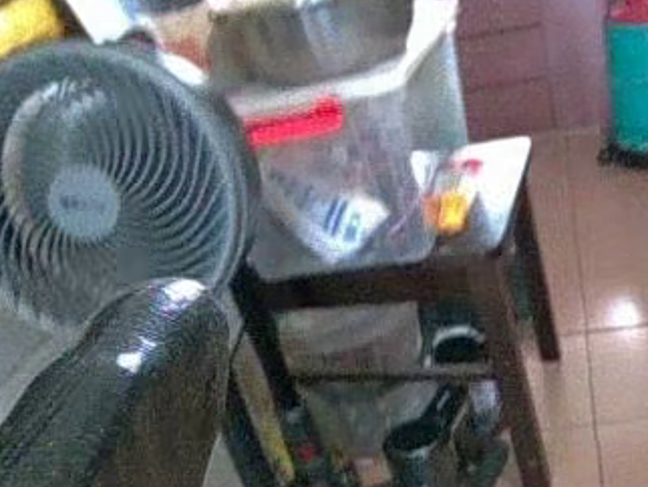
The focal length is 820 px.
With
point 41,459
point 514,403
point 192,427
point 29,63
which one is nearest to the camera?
point 41,459

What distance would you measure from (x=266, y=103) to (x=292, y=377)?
1.252 feet

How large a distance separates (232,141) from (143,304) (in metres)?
0.574

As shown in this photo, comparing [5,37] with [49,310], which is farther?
[5,37]

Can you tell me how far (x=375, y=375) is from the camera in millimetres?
1155

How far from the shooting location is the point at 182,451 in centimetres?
8.8

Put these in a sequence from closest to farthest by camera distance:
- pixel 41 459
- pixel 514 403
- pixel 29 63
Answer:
pixel 41 459, pixel 29 63, pixel 514 403

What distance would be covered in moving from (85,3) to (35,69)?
1.205ft

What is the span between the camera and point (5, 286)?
0.709 meters

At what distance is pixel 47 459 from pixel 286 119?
856 mm

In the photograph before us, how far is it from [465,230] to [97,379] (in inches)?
38.18

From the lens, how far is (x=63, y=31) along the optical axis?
99.6 centimetres

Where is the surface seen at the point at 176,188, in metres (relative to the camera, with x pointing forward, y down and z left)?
(0.662, -0.042, 0.112)

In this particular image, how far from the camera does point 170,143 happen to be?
0.655 metres

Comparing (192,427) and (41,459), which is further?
(192,427)

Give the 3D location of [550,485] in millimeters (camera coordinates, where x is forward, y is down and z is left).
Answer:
(1130, 348, -322)

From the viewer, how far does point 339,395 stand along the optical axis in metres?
1.202

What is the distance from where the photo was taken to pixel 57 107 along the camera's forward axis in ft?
2.214

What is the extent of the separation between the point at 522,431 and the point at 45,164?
70.4cm

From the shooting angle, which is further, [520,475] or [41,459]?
[520,475]

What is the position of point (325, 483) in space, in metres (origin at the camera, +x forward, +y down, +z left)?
(1.180, 0.346, -0.002)

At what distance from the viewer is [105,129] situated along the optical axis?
26.22 inches

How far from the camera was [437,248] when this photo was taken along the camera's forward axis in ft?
3.276
